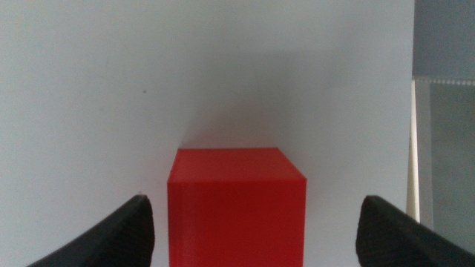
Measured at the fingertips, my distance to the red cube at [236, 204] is 0.4in.
